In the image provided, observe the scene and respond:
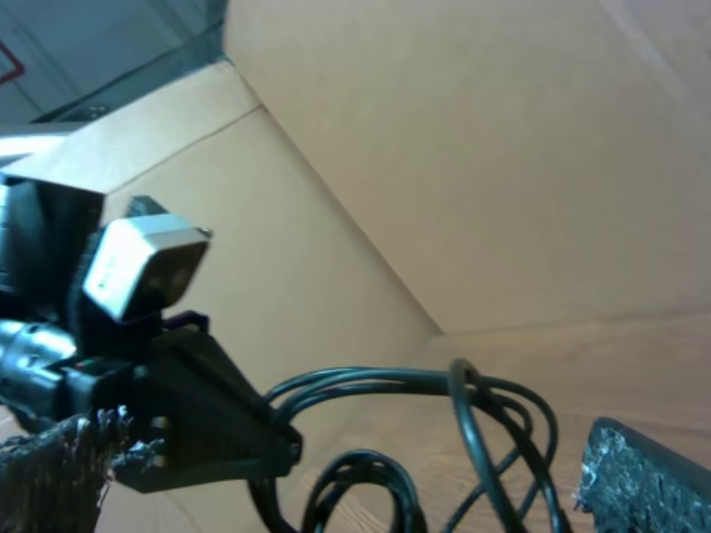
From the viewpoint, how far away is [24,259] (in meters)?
0.245

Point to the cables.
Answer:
[476, 399]

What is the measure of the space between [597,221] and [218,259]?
723 mm

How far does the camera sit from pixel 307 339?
1.024 metres

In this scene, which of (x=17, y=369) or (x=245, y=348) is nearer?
(x=17, y=369)

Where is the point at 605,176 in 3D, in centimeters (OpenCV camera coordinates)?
(26.6, -9.5, 51.1)

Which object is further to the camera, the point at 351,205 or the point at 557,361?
the point at 351,205

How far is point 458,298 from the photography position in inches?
35.68

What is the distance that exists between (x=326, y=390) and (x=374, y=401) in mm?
836

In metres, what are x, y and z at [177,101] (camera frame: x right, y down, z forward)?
(-0.395, -0.366, 1.058)

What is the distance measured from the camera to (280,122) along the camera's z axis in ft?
3.349

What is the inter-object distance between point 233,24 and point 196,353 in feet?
2.786

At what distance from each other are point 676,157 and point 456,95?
0.837 ft

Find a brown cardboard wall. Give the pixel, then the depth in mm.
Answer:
(505, 165), 609 mm

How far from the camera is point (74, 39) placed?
3.108 metres

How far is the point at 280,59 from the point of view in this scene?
0.858 meters

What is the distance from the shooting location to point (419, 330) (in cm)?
109.7

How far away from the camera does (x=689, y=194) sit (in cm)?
45.6

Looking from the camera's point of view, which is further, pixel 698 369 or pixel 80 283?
pixel 698 369
